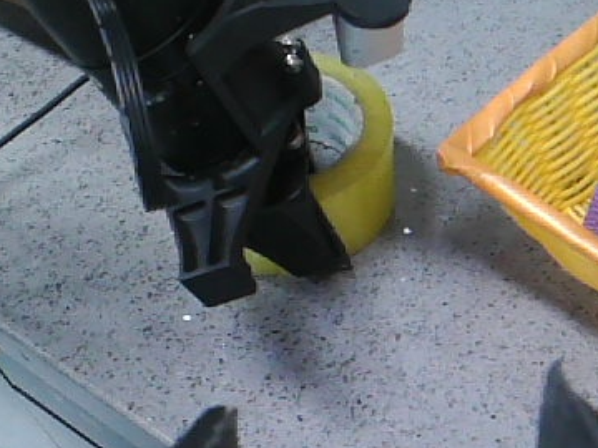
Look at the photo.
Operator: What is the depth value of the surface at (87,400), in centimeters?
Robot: 37.3cm
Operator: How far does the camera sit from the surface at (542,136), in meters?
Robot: 0.366m
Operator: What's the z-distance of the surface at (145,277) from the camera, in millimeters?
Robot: 400mm
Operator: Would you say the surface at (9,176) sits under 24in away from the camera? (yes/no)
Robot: yes
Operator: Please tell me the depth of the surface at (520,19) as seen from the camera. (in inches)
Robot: 19.7in
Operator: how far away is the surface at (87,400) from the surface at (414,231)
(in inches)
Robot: 6.7in
